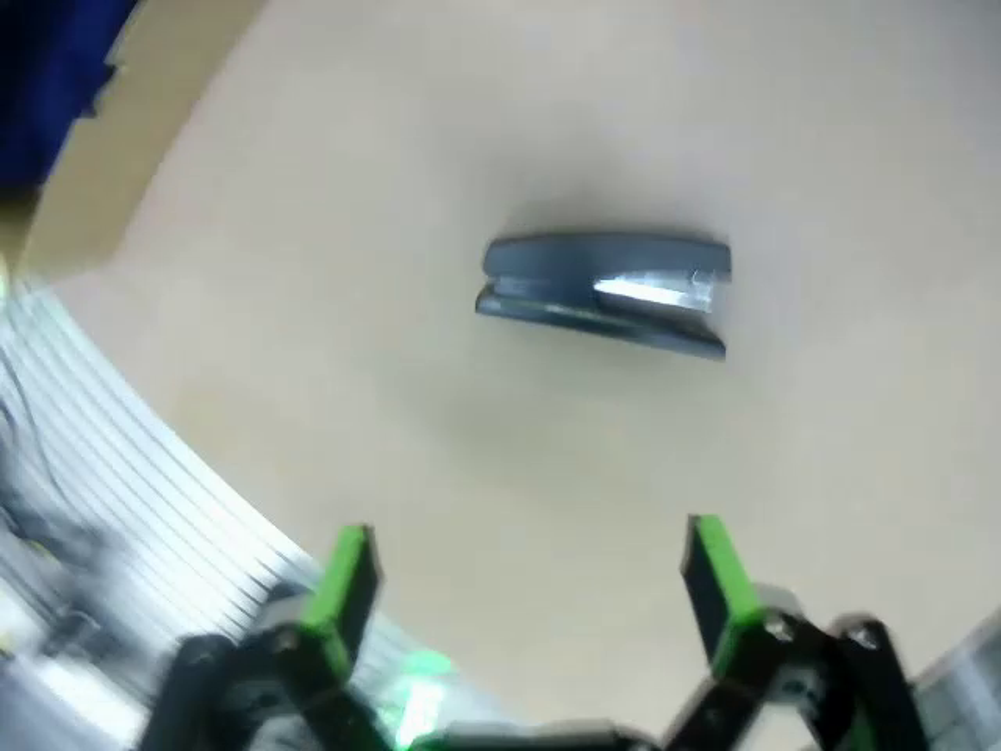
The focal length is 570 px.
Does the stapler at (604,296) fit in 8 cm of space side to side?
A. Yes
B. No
A
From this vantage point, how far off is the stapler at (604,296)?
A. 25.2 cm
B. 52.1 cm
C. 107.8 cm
A
